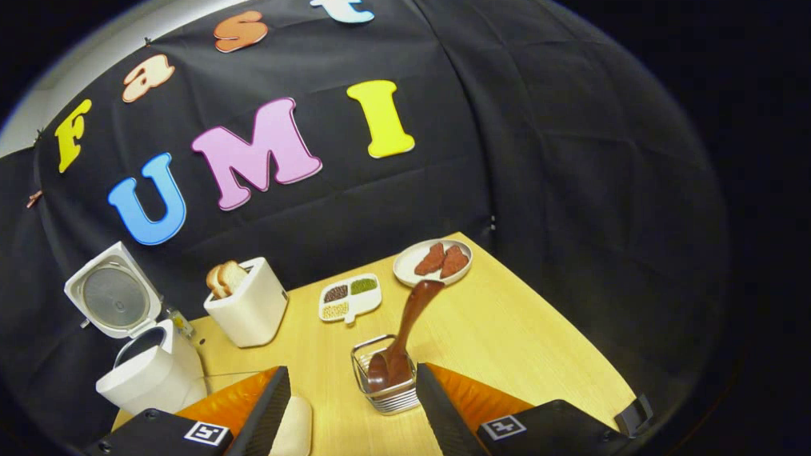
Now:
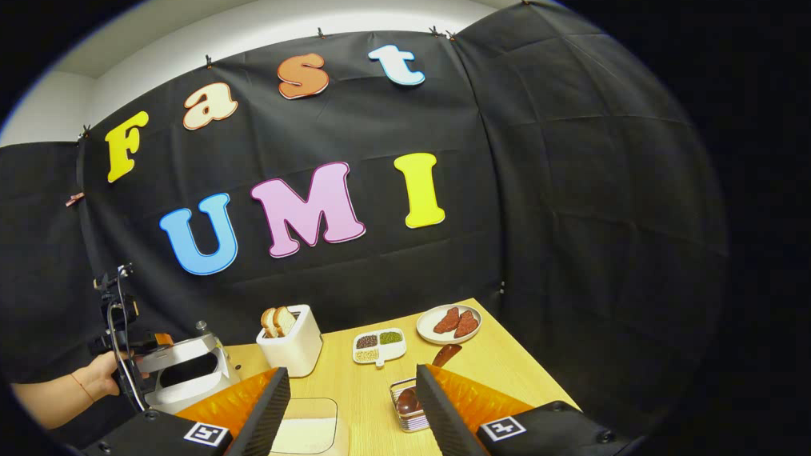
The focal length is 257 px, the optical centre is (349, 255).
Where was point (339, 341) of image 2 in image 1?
[305, 297]
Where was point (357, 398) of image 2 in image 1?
[323, 365]
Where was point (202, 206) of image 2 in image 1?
[145, 171]
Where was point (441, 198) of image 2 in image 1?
[407, 124]
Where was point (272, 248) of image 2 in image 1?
[221, 200]
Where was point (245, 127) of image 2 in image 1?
[183, 87]
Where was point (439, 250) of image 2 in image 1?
[412, 181]
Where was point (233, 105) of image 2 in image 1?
[170, 70]
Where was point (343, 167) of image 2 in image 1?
[288, 102]
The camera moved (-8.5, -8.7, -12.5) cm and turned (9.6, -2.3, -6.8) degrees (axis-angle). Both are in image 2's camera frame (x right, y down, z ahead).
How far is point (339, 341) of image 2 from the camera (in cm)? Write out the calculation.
In image 1: (305, 297)
Lens distortion: too large to triangulate
Depth: about 82.2 cm
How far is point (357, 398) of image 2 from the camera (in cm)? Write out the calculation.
In image 1: (323, 365)
Lens distortion: too large to triangulate
Depth: about 54.0 cm
